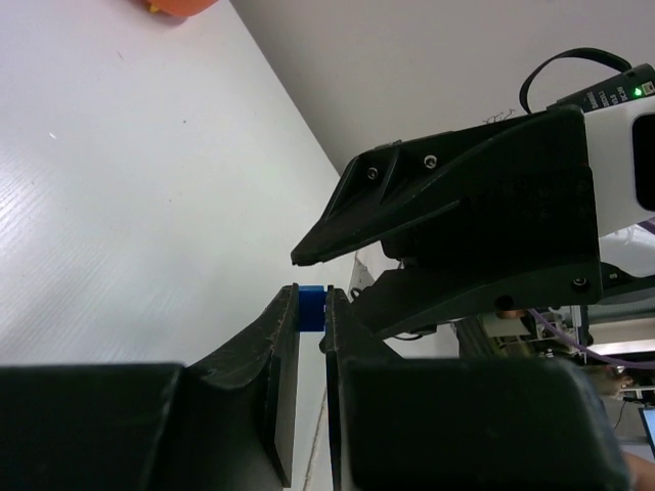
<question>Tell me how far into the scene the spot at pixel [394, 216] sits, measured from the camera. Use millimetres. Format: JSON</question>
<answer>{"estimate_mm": 155}</answer>
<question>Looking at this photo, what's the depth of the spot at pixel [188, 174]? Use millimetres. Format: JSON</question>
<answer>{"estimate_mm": 455}</answer>
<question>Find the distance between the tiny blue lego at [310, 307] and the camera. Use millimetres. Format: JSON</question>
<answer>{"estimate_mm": 143}</answer>
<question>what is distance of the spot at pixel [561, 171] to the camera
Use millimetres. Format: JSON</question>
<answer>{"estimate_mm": 160}</answer>
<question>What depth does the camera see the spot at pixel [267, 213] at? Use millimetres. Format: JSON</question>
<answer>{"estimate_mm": 565}</answer>
